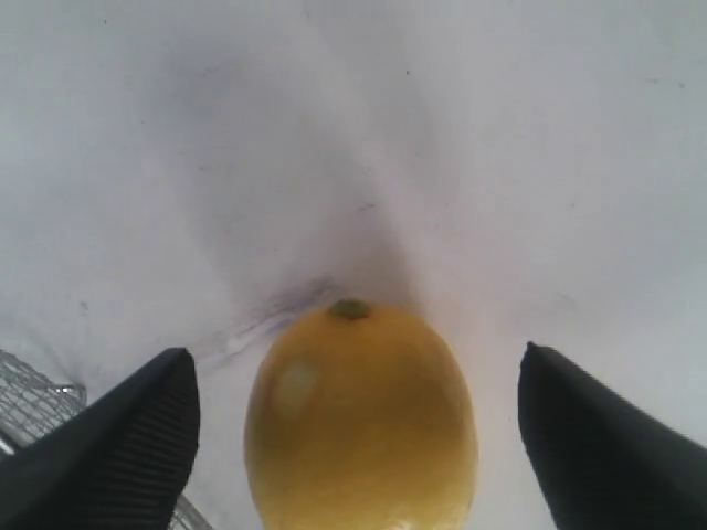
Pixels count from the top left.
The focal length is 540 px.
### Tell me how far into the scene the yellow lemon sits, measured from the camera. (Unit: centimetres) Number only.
10.7

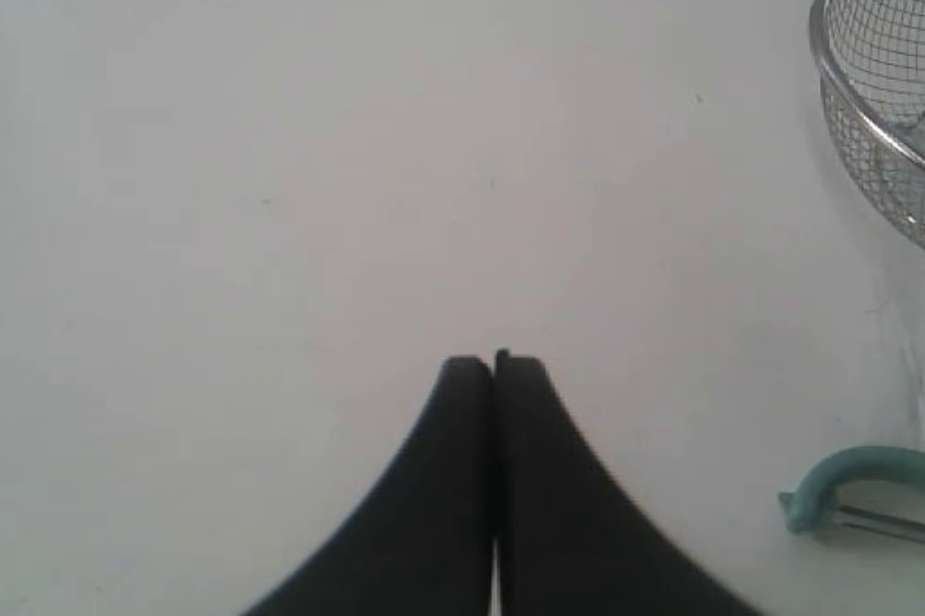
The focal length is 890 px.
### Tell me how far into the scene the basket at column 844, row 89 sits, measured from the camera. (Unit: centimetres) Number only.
33.9

